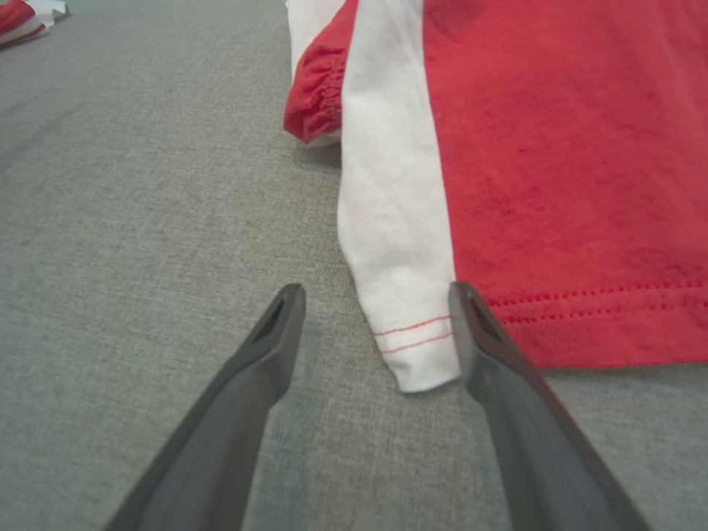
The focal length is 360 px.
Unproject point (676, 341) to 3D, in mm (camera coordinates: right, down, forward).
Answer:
(78, 18, 84)

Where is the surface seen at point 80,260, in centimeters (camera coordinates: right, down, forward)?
(-9.7, -0.2, 12.9)

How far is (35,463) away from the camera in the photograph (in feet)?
0.317

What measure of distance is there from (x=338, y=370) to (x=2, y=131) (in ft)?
0.747

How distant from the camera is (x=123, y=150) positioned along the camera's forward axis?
0.161 meters

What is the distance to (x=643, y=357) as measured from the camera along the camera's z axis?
0.280ft

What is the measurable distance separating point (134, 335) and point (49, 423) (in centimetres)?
3.2

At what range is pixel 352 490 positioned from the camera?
0.278 feet

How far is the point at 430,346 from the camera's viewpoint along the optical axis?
9.3 cm

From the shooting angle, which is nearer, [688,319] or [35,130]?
[688,319]

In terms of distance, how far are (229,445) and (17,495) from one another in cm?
7.8

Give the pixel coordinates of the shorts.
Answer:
(554, 148)

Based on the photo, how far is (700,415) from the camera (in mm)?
82

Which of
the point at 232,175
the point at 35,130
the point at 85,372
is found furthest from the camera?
the point at 35,130

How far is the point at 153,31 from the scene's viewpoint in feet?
0.831

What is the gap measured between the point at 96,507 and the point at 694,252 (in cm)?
16.1

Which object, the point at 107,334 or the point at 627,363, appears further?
the point at 107,334

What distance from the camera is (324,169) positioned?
5.44 inches
